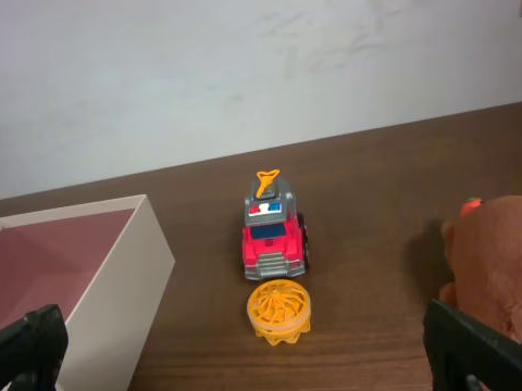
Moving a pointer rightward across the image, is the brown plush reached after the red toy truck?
yes
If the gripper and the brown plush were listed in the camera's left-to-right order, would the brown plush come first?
no
